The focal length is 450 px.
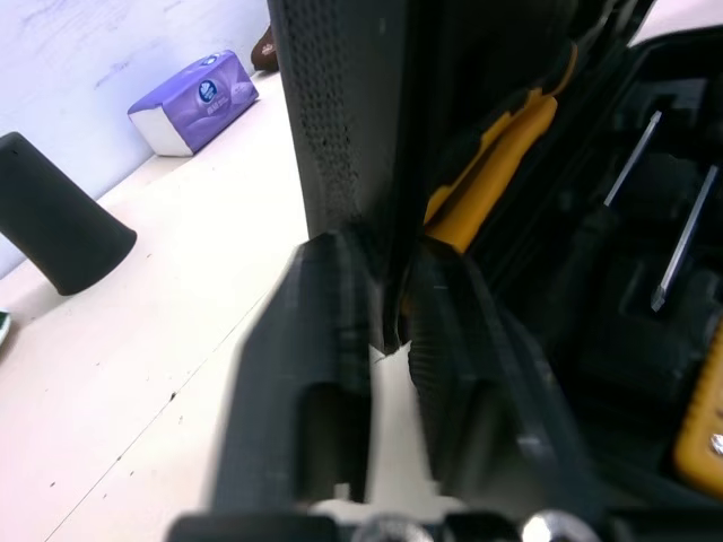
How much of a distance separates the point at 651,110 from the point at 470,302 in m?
0.190

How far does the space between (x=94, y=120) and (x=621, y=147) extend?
59.7 cm

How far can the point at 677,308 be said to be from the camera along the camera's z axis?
144 mm

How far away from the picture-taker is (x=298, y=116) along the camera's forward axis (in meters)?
0.076

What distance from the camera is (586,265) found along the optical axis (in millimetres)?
157

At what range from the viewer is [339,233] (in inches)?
3.19

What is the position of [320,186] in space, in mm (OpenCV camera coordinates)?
(-8, -16, 83)

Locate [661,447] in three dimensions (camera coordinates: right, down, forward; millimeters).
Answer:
(85, 50, 124)

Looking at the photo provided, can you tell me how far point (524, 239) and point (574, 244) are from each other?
1.9cm

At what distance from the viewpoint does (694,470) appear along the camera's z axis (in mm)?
115

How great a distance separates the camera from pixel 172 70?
23.71 inches

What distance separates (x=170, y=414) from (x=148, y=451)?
0.073 feet

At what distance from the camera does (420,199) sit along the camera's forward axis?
0.072m

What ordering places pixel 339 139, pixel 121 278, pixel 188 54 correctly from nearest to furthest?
pixel 339 139 < pixel 121 278 < pixel 188 54

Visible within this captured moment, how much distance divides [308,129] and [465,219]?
5.2cm

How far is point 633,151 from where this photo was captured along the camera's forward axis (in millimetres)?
181

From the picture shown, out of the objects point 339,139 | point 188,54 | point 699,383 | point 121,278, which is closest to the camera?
point 339,139

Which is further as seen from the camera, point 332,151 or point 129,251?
point 129,251

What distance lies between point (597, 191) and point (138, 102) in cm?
58.8

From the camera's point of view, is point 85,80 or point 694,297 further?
point 85,80

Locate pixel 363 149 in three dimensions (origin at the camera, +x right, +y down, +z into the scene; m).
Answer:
(0.000, -0.019, 0.069)

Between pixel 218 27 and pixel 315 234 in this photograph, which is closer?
pixel 315 234

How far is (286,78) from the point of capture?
0.073 m
